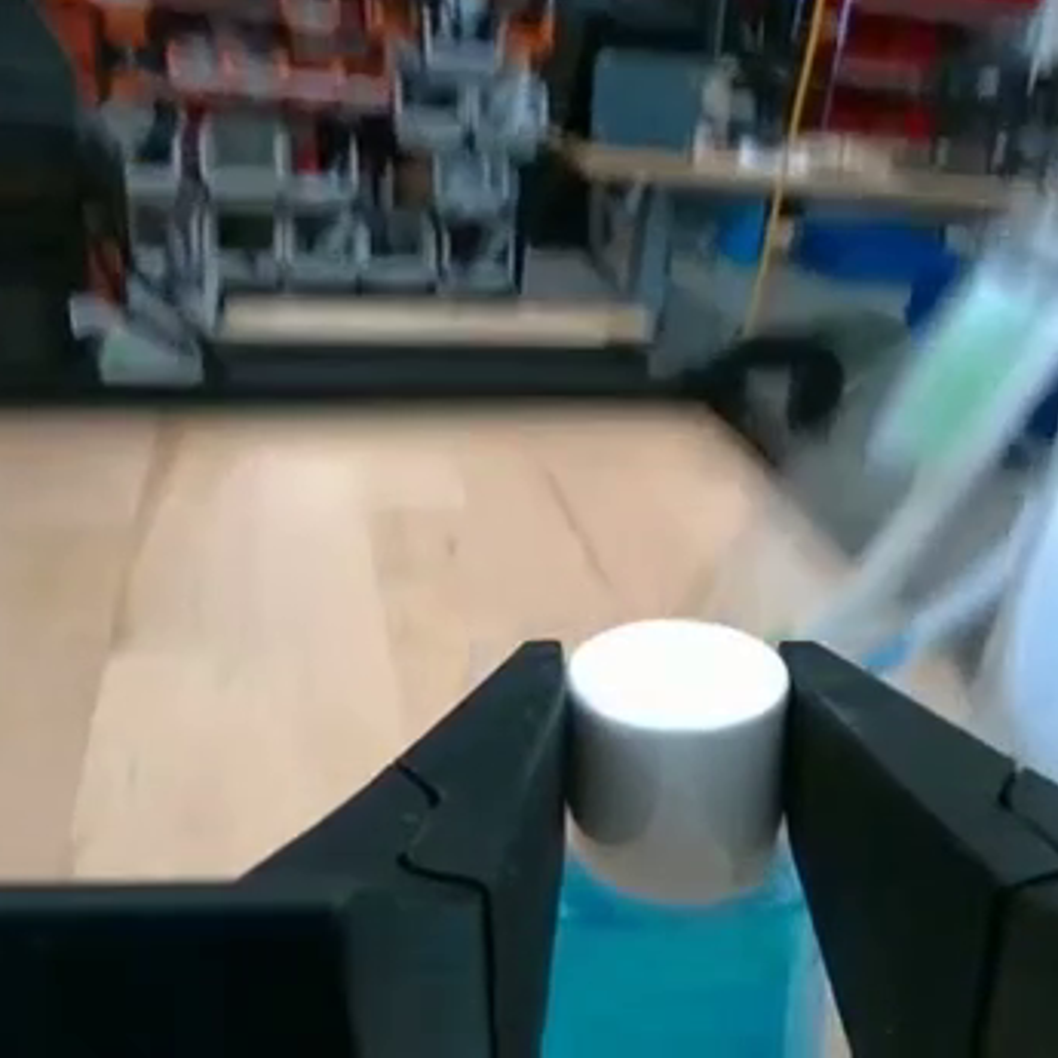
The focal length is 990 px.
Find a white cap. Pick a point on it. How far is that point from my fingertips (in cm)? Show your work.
Where the fingertips would meet: pixel (668, 678), depth ≈ 10.9 cm
White cap: pixel (679, 685), depth ≈ 9.6 cm
Forward = object depth - fingertip depth = 9.6 - 10.9 = -1.3 cm
Right of the fingertips ≈ 0.0 cm
Down from the fingertips ≈ -0.1 cm
Distance = √(forward² + right² + down²) = √((-1.3)² + 0.0² + (-0.1)²) = 1.3 cm
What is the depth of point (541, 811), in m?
0.077
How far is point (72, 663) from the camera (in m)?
0.322
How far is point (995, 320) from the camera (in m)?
0.153
